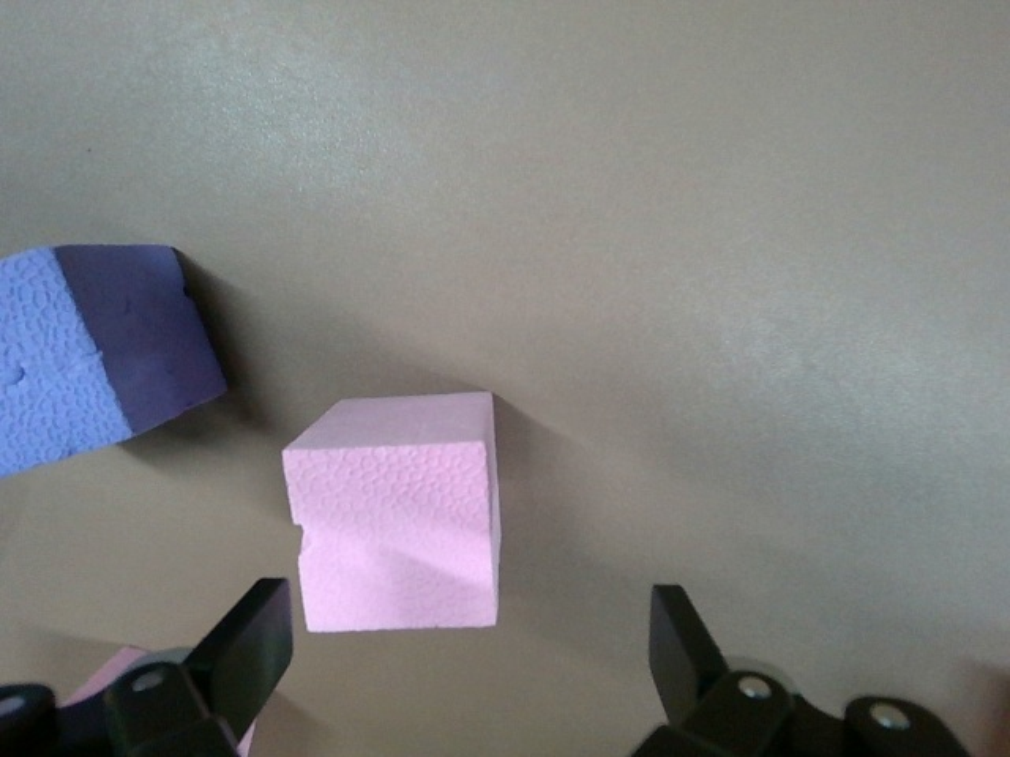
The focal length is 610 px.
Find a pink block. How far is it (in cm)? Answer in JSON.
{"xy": [395, 473], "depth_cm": 17.8}
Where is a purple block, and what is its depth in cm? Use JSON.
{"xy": [106, 355], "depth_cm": 17.9}
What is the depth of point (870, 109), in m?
0.211
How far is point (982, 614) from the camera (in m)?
0.248
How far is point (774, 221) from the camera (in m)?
0.220
